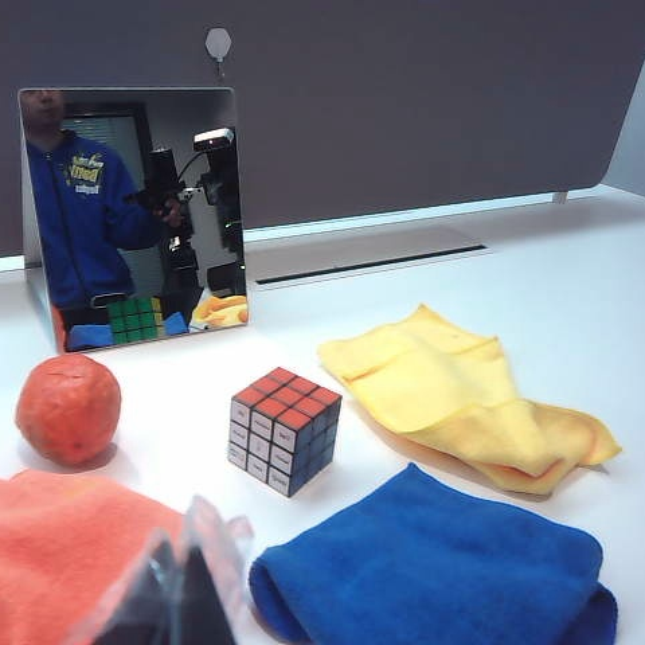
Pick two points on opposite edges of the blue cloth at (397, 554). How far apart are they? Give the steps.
Actual span ≈ 19.1 cm
Edge pixels: (262, 554), (601, 554)
Apparent span = 601 - 262 = 339 px
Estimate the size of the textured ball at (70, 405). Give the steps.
Actual span ≈ 7.3 cm
Edge pixels: (45, 457), (93, 360)
Apparent span = sqrt((93 - 45)^2 + (457 - 360)^2) = 108 px
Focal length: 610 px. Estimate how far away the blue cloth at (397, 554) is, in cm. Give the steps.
Distance from the camera = focal length * actual span / apparent span = 610 * 19.1 / 339 = 34.4 cm
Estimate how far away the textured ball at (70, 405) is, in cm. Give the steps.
Distance from the camera = focal length * actual span / apparent span = 610 * 7.3 / 108 = 41.2 cm
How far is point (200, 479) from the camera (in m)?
0.43
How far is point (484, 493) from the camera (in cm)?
43.0
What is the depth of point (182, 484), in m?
0.42
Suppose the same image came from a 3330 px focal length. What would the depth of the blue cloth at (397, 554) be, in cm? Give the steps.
Distance from the camera = focal length * actual span / apparent span = 3330 * 19.1 / 339 = 187.6 cm
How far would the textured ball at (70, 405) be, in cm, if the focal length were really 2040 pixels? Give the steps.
Distance from the camera = focal length * actual span / apparent span = 2040 * 7.3 / 108 = 137.9 cm
